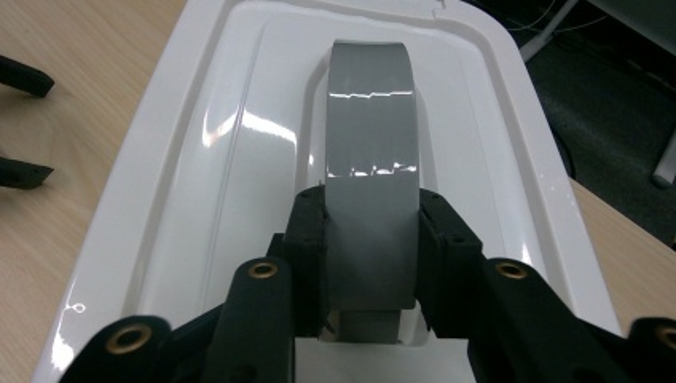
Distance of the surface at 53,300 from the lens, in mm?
232 millimetres
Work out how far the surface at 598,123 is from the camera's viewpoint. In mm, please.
1501 millimetres
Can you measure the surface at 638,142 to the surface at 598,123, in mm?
187 millimetres
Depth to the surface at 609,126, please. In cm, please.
150.5 centimetres
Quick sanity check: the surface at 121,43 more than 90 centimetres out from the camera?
No
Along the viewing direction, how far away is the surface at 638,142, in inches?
58.7 inches
